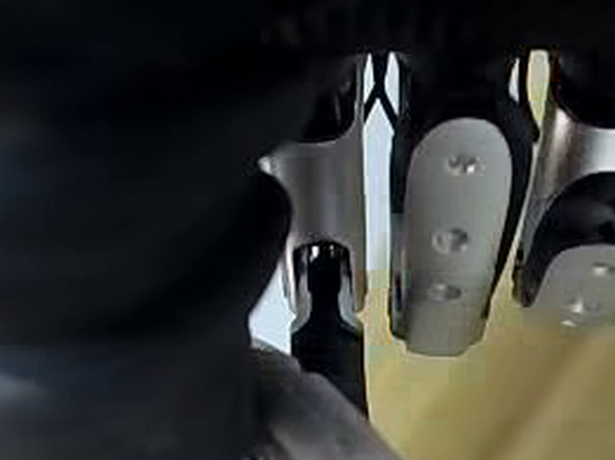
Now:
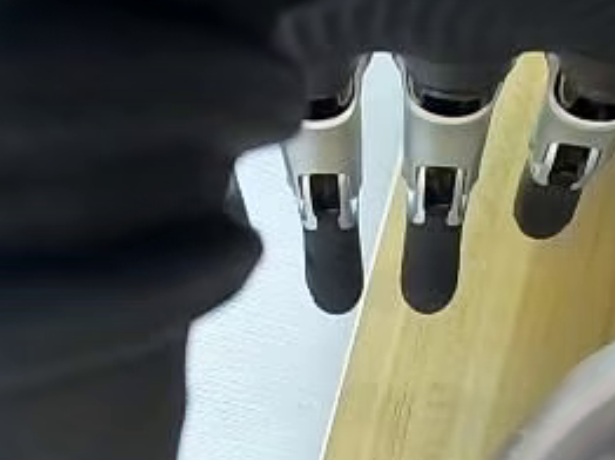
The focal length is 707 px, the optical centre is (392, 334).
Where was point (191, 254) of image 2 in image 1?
on the gripper
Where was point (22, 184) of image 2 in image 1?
on the gripper
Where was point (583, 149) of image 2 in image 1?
on the gripper
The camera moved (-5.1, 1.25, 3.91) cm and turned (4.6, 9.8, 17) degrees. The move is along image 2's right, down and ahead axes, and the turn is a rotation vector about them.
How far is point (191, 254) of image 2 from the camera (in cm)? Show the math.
Same point in image 1: it moves with the camera, so can't triangulate
Estimated depth ≈ 5.3 cm
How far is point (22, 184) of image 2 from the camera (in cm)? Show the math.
Same point in image 1: it moves with the camera, so can't triangulate
Estimated depth ≈ 4.3 cm
